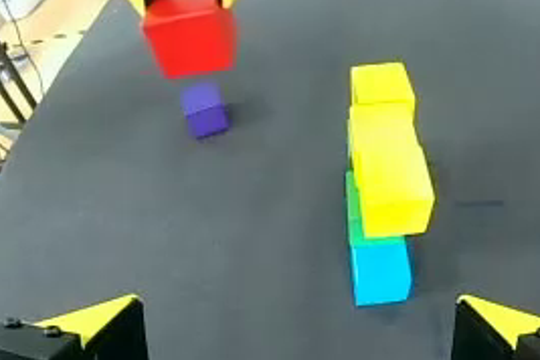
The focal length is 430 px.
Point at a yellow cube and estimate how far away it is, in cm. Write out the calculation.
Position in the image: (375, 81)
Opposite edges: (350, 88), (411, 88)
Apparent span = 411 - 350 = 61 px
True span ~ 3.2 cm
Depth = focal length * true span / apparent span = 430 * 3.2 / 61 = 22.6 cm
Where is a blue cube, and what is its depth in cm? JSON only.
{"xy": [379, 259], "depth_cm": 22.1}
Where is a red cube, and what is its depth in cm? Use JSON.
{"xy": [187, 25], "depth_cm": 16.0}
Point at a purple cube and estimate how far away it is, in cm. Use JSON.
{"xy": [205, 112], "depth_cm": 32.2}
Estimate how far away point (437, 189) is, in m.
0.28
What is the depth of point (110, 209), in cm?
29.8
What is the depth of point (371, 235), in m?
0.19
